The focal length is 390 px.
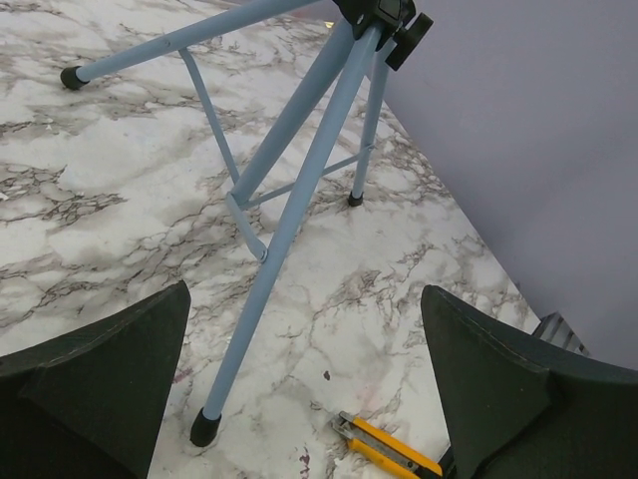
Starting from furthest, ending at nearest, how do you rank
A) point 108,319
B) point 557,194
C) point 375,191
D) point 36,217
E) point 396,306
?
point 557,194 > point 375,191 > point 396,306 > point 36,217 > point 108,319

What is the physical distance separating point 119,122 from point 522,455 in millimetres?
447

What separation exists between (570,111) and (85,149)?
0.67 m

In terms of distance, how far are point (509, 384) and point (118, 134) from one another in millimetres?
427

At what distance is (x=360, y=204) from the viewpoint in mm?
557

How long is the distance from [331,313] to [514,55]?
0.54 metres

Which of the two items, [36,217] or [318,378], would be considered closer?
[36,217]

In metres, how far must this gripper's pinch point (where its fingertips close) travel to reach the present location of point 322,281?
0.30

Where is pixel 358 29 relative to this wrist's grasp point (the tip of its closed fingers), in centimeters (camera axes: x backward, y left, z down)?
(-7.6, -2.8, -14.3)

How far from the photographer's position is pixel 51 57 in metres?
0.40

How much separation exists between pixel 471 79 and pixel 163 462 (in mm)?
722

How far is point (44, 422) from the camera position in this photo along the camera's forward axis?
72mm

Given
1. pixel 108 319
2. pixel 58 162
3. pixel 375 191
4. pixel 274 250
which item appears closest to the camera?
pixel 108 319

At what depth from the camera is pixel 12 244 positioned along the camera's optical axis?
29.5 cm

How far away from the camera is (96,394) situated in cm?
8.8

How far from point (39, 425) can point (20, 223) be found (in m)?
0.30

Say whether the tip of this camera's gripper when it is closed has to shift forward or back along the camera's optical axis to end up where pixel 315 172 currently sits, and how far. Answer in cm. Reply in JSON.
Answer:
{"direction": "forward", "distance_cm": 9.4}

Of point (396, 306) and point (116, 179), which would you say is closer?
point (116, 179)

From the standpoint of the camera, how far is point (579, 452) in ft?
0.20

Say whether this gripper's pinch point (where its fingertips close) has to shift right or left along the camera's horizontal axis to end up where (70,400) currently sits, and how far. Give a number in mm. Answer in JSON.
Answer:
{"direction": "left", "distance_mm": 45}

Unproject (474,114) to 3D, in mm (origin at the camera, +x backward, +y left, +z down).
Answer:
(-706, -275, -236)

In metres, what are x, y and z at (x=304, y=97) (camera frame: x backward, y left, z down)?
(-0.260, 0.012, -0.098)

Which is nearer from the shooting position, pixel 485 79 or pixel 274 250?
pixel 274 250

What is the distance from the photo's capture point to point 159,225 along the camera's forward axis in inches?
14.62

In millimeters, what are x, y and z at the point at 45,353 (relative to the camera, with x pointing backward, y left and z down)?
(-83, 59, 23)

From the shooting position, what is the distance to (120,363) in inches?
3.88

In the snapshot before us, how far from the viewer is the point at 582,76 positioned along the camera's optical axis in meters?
0.59
